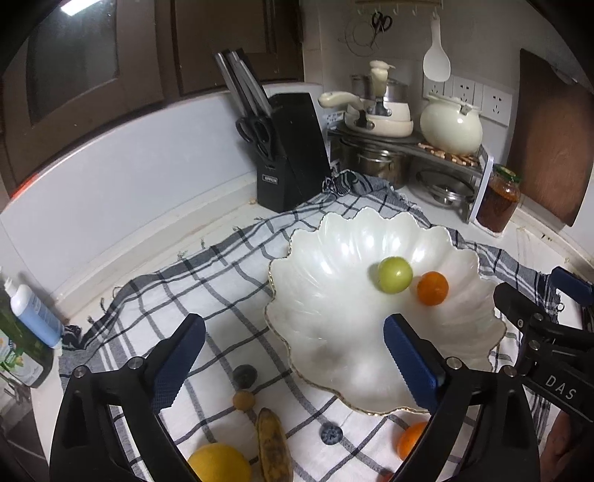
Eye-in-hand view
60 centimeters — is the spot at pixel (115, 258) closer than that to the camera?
yes
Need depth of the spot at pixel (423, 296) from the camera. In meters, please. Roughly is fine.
0.26
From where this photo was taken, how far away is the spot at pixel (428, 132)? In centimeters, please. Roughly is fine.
39
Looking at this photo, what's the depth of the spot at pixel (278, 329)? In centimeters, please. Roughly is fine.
20
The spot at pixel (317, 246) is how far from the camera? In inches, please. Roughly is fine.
12
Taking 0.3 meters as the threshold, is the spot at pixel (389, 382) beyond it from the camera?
no
